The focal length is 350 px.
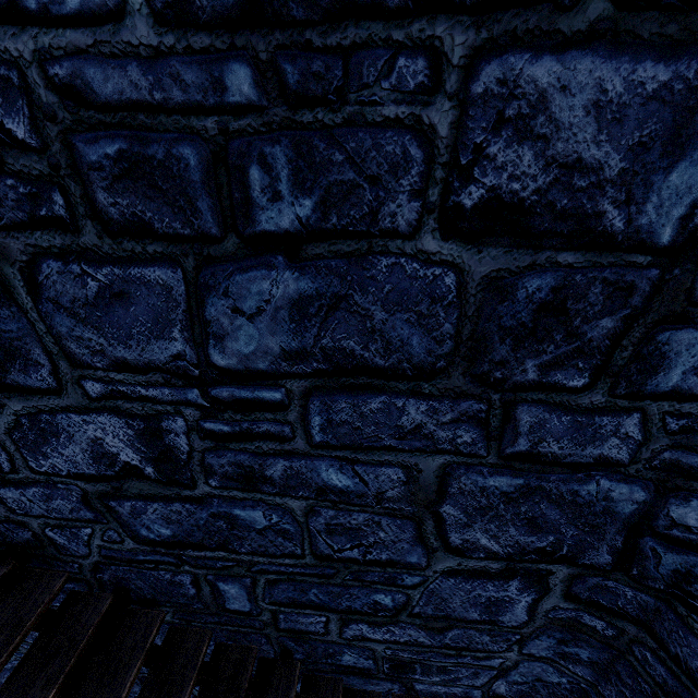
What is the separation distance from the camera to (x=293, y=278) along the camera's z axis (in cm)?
142

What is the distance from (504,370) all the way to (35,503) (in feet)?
9.99

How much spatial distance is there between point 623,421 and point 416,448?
37.7 inches

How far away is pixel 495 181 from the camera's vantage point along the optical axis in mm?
1189

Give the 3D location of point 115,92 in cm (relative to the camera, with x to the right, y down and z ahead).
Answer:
(-78, -86, 116)

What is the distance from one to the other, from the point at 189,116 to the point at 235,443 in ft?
4.89

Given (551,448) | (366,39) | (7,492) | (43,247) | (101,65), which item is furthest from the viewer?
(7,492)

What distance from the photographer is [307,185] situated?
1248 mm

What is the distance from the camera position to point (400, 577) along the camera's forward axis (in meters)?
2.38

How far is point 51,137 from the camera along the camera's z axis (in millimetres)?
1247

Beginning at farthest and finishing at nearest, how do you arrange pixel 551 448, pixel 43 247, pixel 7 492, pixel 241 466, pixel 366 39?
pixel 7 492 → pixel 241 466 → pixel 551 448 → pixel 43 247 → pixel 366 39

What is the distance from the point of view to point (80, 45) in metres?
1.11

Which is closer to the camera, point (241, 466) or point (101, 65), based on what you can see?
point (101, 65)

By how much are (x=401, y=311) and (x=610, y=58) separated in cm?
98

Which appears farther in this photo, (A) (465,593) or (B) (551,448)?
(A) (465,593)

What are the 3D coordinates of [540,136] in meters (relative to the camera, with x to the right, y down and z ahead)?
(0.61, -0.68, 1.12)

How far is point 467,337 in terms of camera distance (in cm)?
148

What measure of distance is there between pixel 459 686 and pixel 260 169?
14.1 feet

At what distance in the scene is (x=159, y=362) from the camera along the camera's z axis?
168cm

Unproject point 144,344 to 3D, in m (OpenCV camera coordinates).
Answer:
(-0.96, -0.02, 1.64)

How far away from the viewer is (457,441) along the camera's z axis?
176 centimetres

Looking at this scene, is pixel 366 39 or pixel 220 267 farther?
pixel 220 267

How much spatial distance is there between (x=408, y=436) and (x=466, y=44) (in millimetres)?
1535
